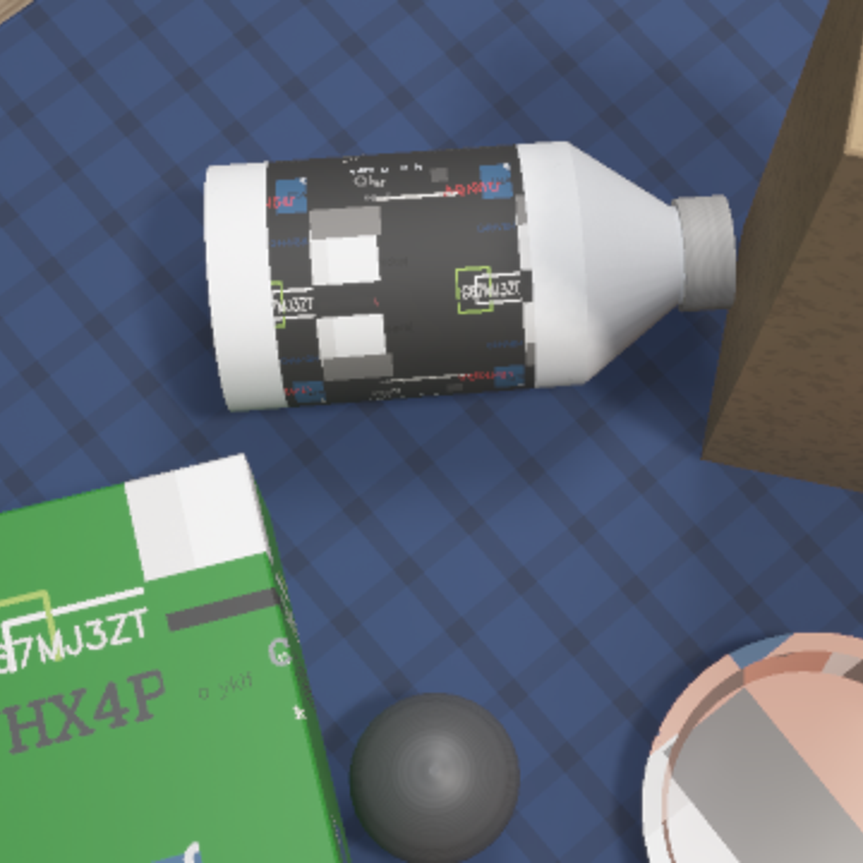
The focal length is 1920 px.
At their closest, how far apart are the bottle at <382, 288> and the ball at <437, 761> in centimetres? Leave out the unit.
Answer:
8
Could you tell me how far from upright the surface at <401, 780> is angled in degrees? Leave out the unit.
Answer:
68
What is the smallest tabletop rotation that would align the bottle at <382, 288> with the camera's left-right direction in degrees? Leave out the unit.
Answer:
4
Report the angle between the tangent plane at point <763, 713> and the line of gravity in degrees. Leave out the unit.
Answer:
90
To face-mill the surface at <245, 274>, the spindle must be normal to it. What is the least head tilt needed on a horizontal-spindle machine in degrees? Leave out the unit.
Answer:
76
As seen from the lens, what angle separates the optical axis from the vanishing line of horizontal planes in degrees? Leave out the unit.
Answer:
75
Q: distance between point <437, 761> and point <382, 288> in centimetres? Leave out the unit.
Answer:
12
